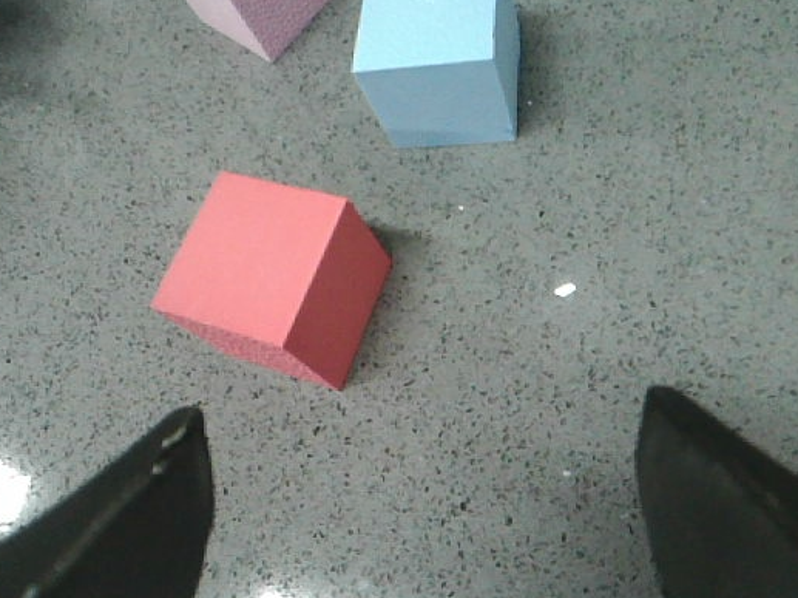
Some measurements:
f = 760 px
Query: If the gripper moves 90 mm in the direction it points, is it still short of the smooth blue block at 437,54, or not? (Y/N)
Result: Y
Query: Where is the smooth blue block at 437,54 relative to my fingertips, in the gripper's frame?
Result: right by 4 mm, up by 36 mm, forward by 212 mm
